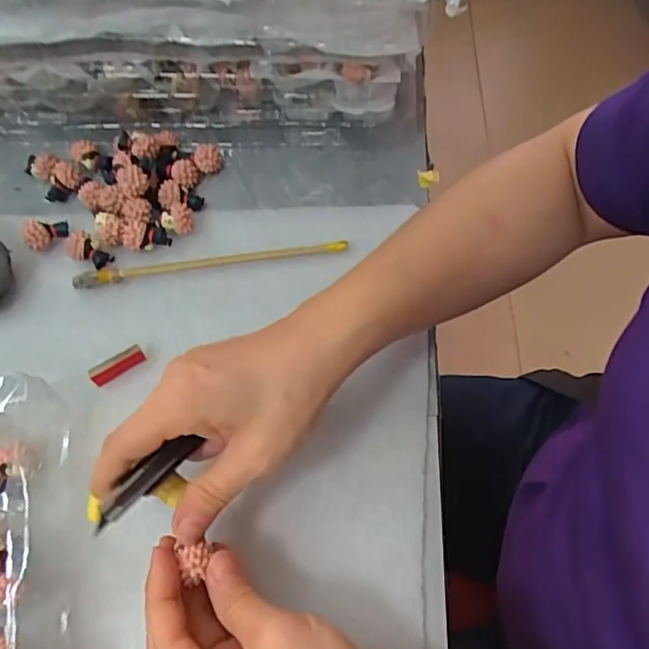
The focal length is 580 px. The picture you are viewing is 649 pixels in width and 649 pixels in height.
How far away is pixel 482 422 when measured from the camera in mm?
513

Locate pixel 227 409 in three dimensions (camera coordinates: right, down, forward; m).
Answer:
(-0.043, 0.038, 0.259)

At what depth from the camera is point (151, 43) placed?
0.40 metres

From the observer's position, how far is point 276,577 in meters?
0.30

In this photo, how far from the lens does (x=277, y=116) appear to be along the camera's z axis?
453mm

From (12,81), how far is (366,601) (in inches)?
17.09

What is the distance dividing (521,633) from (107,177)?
1.443ft

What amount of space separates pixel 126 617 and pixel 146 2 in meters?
0.36

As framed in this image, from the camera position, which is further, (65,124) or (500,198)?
(65,124)

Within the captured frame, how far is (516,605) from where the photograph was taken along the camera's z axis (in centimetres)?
39.4

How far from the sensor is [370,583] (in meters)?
0.30

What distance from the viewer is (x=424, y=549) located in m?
0.31

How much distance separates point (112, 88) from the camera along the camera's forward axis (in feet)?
1.43

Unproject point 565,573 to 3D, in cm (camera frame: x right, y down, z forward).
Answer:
(13.4, 13.8, 32.3)

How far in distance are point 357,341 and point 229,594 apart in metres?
0.13

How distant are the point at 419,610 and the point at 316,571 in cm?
5.5

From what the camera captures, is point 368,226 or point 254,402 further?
point 368,226

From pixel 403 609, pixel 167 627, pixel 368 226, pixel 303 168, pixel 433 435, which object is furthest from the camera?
pixel 303 168

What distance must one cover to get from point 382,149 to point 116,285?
226 millimetres

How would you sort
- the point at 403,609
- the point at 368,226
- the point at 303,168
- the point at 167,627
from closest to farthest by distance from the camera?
the point at 167,627 → the point at 403,609 → the point at 368,226 → the point at 303,168

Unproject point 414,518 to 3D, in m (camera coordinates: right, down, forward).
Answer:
(0.049, 0.105, 0.315)

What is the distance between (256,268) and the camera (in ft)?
1.30

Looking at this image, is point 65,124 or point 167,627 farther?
point 65,124
